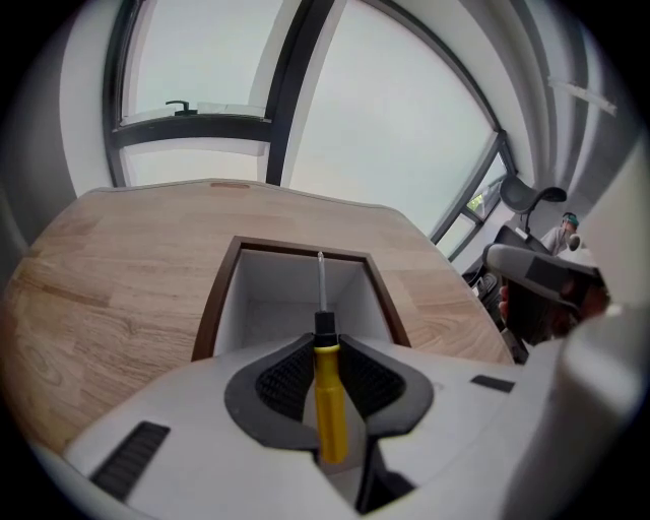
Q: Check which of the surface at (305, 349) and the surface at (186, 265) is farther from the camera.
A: The surface at (186, 265).
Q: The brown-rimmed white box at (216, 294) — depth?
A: Approx. 0.079 m.
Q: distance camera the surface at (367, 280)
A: Approx. 0.133 m.
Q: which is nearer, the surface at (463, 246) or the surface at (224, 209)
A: The surface at (224, 209).
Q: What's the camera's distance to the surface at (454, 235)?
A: Approx. 1.604 m.
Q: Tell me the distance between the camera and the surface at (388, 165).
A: Approx. 0.848 m.
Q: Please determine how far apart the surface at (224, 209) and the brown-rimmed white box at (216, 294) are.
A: Approx. 0.294 m.
